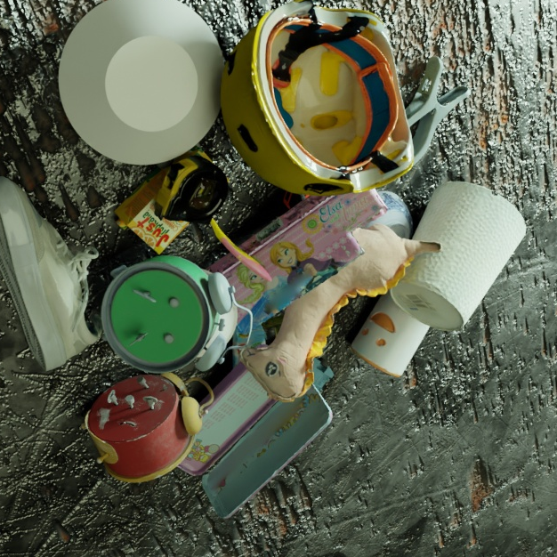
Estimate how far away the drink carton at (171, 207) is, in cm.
91.4
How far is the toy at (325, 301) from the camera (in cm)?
100.7
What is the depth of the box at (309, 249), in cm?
96.6
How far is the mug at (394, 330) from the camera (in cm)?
116.1
